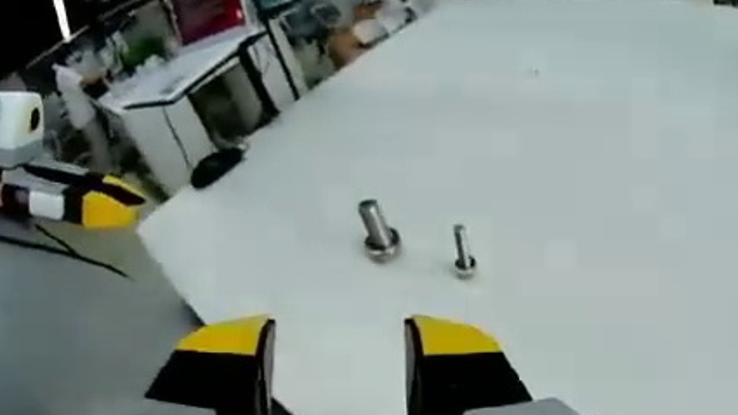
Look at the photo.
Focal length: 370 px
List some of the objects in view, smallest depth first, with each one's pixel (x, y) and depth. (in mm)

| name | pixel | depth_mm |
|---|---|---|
| silver metal screw | [464, 263] | 293 |
| silver metal screw | [382, 242] | 344 |
| black computer mouse | [212, 167] | 654 |
| white desk | [153, 106] | 707 |

